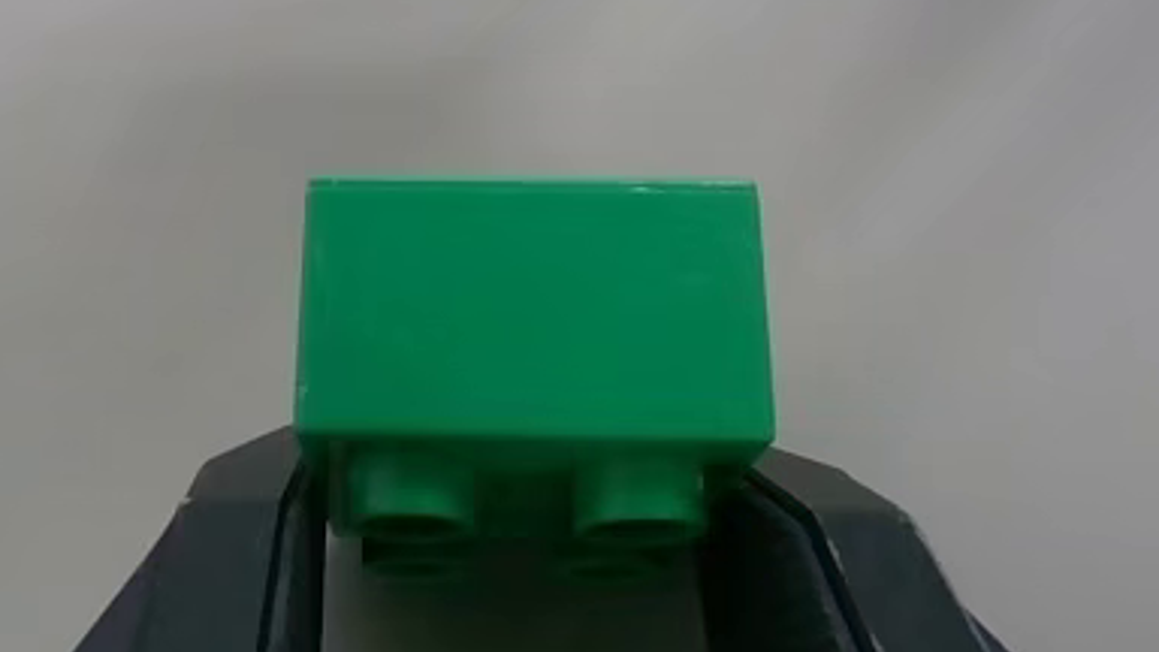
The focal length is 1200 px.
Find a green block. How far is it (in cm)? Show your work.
Pixel: (541, 312)
Edge pixels: (297, 362), (771, 362)
Apparent size = 771 − 297 = 474 px
Physical size ≈ 3.3 cm
Distance = focal length × physical size / apparent size = 1200 × 3.3 / 474 = 8.4 cm
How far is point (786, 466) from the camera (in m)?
0.095
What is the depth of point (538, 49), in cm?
12.8
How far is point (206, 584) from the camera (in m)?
0.076
